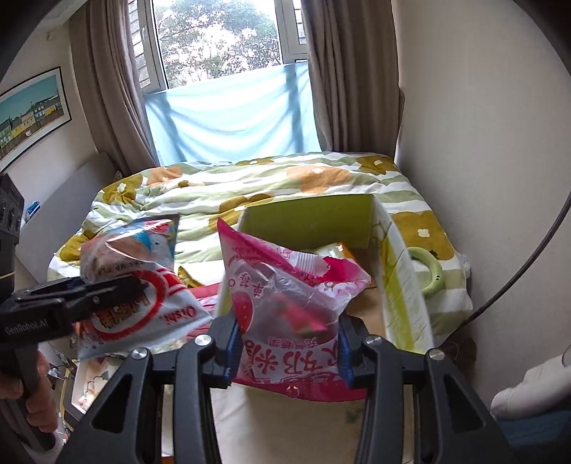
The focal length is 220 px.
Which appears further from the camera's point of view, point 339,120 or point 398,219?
point 339,120

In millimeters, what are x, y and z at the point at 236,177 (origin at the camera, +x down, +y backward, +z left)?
(-340, -1077, 258)

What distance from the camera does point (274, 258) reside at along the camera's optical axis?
103 mm

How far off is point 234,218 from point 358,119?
1.03 meters

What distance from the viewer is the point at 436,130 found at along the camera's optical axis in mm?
754

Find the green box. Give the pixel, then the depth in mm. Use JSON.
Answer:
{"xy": [314, 225], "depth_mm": 420}

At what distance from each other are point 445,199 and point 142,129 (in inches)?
75.43

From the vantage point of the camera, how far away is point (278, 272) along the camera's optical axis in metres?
0.10

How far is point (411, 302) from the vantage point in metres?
0.23

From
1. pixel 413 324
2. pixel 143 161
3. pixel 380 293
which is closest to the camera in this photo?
pixel 413 324

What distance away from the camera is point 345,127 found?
120.7 centimetres

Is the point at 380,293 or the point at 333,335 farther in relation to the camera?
the point at 380,293

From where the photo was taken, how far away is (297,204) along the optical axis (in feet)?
1.31

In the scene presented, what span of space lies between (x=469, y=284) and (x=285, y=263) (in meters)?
0.92

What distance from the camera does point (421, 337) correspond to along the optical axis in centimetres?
19.5

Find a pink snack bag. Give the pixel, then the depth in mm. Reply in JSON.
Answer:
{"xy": [286, 296], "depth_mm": 94}

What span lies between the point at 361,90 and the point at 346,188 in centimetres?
74.9

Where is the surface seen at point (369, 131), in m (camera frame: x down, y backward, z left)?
(-0.738, -1.241, -0.558)

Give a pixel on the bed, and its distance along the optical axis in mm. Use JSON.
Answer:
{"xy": [250, 186], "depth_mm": 1000}

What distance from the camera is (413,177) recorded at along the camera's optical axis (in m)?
1.11
